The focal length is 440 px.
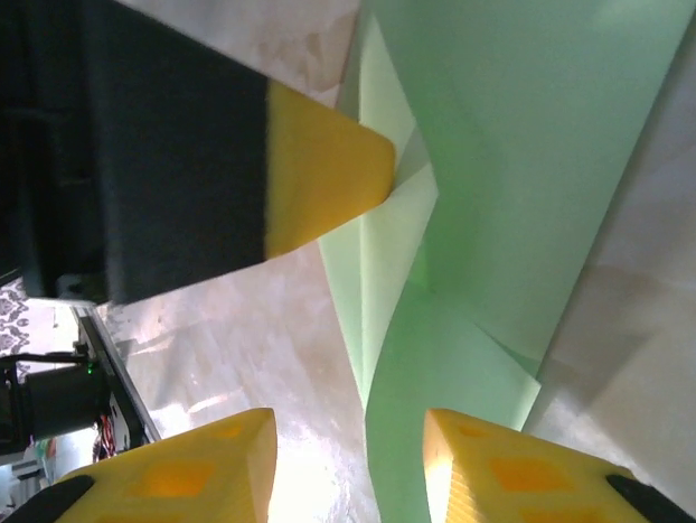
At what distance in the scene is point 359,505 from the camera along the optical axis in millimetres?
161

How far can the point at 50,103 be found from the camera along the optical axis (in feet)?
0.26

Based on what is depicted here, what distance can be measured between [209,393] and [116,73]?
0.21 metres

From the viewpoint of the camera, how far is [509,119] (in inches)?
4.28

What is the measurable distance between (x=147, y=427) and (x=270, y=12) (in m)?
0.32

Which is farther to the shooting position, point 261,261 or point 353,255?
point 353,255

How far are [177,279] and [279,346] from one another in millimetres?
112

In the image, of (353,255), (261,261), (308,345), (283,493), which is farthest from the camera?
(283,493)

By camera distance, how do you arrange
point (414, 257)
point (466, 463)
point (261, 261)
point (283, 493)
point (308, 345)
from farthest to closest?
1. point (283, 493)
2. point (308, 345)
3. point (414, 257)
4. point (261, 261)
5. point (466, 463)

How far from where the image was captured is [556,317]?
0.337 ft

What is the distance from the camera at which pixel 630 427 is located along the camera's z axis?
9.2 cm

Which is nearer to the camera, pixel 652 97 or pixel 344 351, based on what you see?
pixel 652 97

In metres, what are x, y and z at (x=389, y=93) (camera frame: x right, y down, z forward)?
(0.013, -0.052, 0.138)

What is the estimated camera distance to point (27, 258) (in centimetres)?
9.1

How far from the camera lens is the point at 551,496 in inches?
2.35

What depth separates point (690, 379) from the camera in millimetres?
84

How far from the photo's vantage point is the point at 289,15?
0.18 m

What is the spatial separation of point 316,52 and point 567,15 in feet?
0.30

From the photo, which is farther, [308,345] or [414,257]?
[308,345]

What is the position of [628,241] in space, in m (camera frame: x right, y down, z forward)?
(0.058, -0.004, 0.091)

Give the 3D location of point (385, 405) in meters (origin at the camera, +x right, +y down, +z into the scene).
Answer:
(0.013, 0.049, 0.148)

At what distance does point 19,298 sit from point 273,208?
28.67 inches
